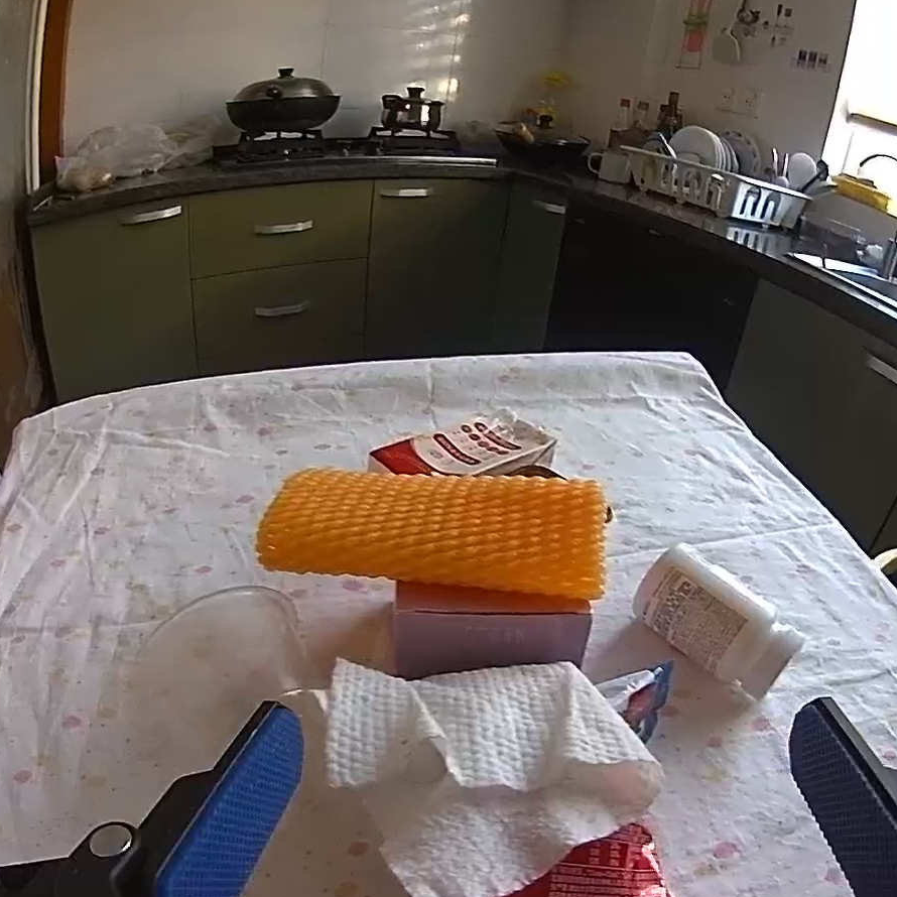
1. The white jar would fall on which page of a book spread, right or left, if the image is printed as-is?
Right.
2. Suppose two grippers wait at opposite side edges of the image. Which one, right or left, has the longer reach to the white jar?
Left.
